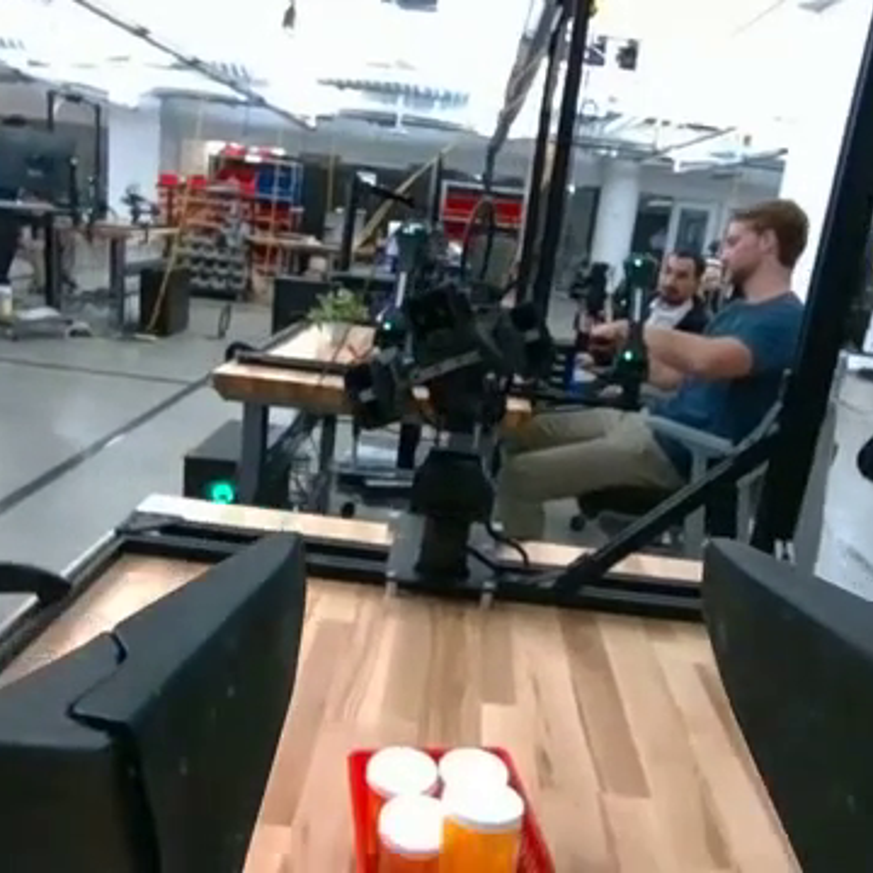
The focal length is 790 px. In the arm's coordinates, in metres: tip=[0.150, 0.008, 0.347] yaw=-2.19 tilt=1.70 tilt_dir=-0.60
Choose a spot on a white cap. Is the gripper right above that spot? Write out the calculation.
White cap: at (403, 772)
Spot straight below the gripper: below the image
Error right in the image ≈ -0.010 m
Error up in the image ≈ 0.340 m
Image right, in the arm's axes = (cos(yaw), sin(yaw)) = (cos(-2.19), sin(-2.19)) = (-0.580, -0.814)
Image up, in the arm's axes = (-sin(yaw), cos(yaw)) = (0.814, -0.580)
Move = error right · image right + error up · image up = -0.010 · (-0.580, -0.814) + 0.340 · (0.814, -0.580) = (0.283, -0.189) m
Goal = tip + move = (0.150, 0.008) + (0.283, -0.189) = (0.433, -0.181) m
Length of the move = √(0.283² + (-0.189)²) = 0.340 m
Lined up (within 0.02 m)? 0.340 ≥ 0.02, so no
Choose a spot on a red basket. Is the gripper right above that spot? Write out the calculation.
Red basket: at (360, 828)
Spot straight below the gripper: below the image
Error right in the image ≈ -0.033 m
Error up in the image ≈ 0.308 m
Image right, in the arm's axes = (cos(yaw), sin(yaw)) = (cos(-2.19), sin(-2.19)) = (-0.580, -0.814)
Image up, in the arm's axes = (-sin(yaw), cos(yaw)) = (0.814, -0.580)
Move = error right · image right + error up · image up = -0.033 · (-0.580, -0.814) + 0.308 · (0.814, -0.580) = (0.270, -0.152) m
Goal = tip + move = (0.150, 0.008) + (0.270, -0.152) = (0.420, -0.144) m
Length of the move = √(0.270² + (-0.152)²) = 0.310 m
Lined up (within 0.02 m)? 0.310 ≥ 0.02, so no
